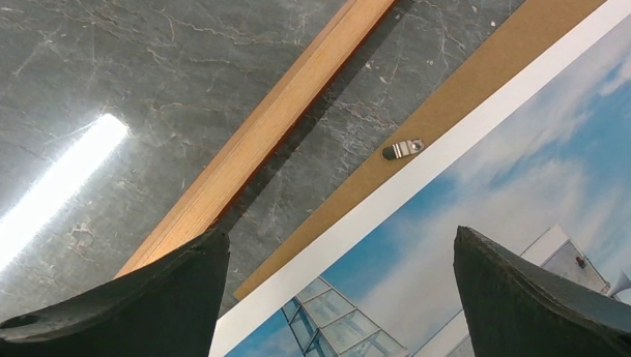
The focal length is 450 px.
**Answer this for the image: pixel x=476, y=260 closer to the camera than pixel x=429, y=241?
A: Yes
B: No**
A: Yes

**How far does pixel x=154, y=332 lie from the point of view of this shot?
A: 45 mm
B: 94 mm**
B: 94 mm

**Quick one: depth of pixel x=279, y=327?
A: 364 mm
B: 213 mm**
B: 213 mm

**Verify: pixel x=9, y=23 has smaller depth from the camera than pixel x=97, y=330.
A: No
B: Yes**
A: No

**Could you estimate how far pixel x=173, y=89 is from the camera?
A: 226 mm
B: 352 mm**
A: 226 mm

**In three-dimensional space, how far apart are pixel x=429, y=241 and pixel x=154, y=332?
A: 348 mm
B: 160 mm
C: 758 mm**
B: 160 mm

